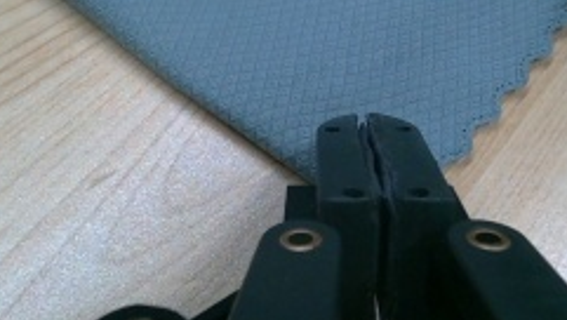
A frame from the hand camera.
Along the viewing direction, how far away is the surface at <151, 234> in cm? Roughly is fine. -> 11
Along the viewing direction, how far away is the surface at <168, 184> in cm? Roughly is fine. -> 11
Along the viewing direction, how far away is the surface at <139, 154> in cm? Roughly is fine. -> 12
Along the viewing direction, how far away is the surface at <64, 74> in cm? Roughly is fine. -> 12
Along the viewing direction, how far away is the surface at <38, 118> in cm? Roughly is fine. -> 12
Along the viewing direction, how far away is the surface at <109, 69> in cm? Roughly is fine. -> 12
the depth at the surface at <427, 1> in cm? Roughly is fine. -> 13
